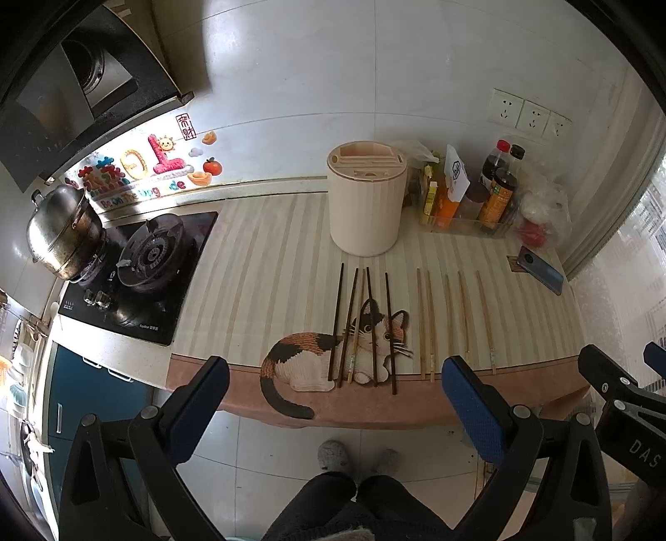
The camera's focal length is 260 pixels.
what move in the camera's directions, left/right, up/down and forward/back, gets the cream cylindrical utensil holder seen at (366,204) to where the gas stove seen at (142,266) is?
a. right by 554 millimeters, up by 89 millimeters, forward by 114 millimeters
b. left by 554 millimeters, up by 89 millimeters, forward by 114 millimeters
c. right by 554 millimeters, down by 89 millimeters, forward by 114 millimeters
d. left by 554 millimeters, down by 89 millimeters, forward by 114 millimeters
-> d
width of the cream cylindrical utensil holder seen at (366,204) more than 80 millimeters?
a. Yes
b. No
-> a
